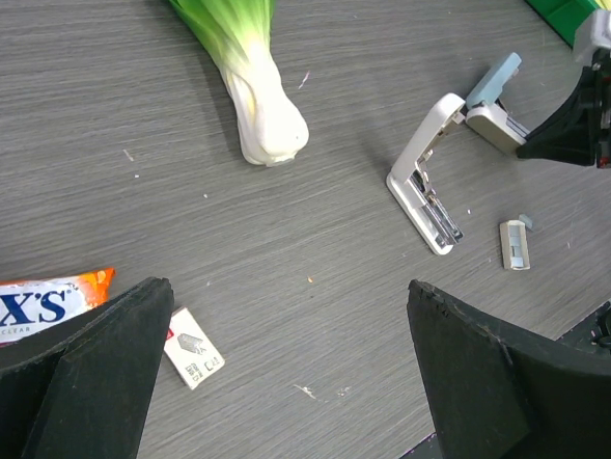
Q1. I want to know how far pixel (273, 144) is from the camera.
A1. 322 millimetres

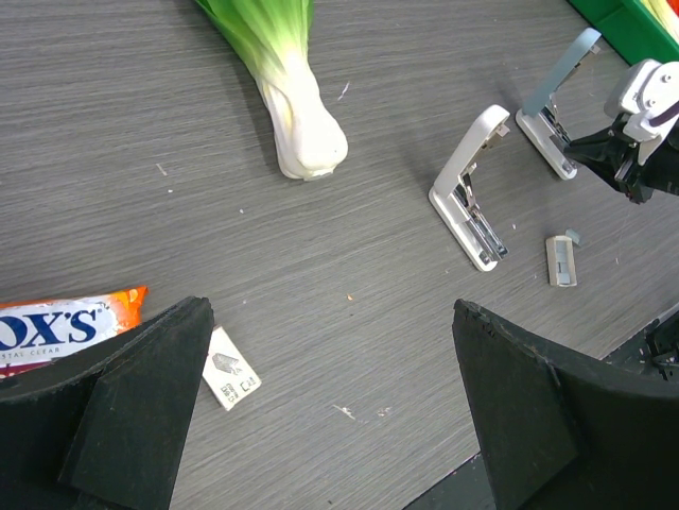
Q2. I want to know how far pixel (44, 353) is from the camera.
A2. 243 millimetres

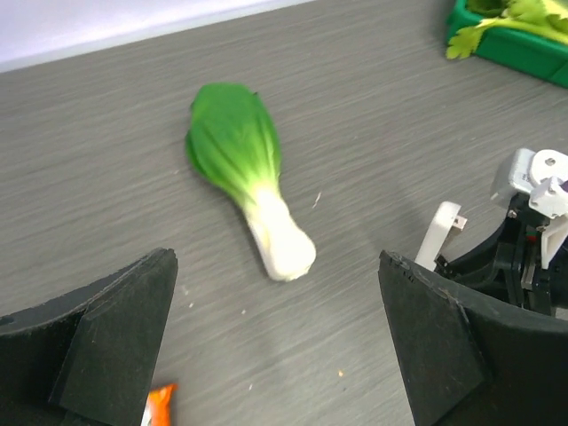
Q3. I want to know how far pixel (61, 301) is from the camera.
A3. 89 millimetres

